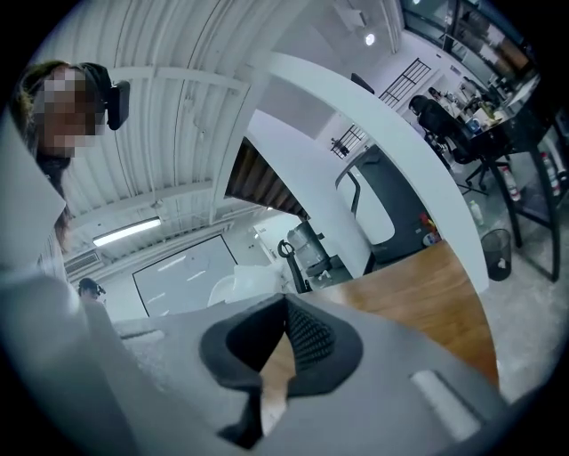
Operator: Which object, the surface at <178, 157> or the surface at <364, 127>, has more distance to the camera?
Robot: Seen from the camera, of the surface at <178, 157> and the surface at <364, 127> the further one is the surface at <178, 157>.
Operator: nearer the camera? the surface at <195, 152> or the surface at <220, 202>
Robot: Between the surface at <195, 152> and the surface at <220, 202>, the one that comes first in depth is the surface at <195, 152>.
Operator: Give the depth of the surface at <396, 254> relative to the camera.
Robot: Along the camera's viewing axis, the surface at <396, 254> is 106 cm out.
